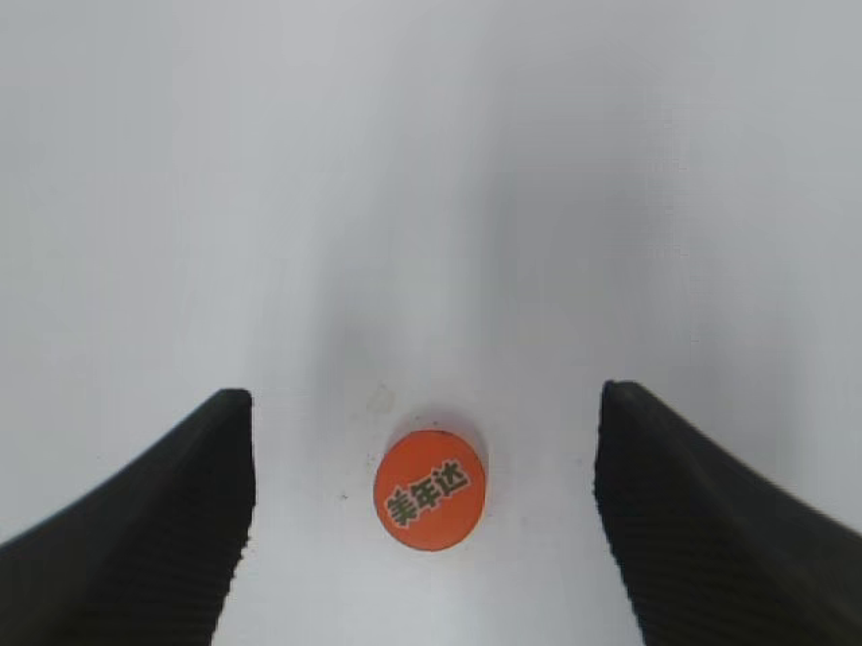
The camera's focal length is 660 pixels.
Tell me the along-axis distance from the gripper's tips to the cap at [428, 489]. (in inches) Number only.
1.0
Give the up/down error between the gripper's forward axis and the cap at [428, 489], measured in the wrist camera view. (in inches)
1.4 down
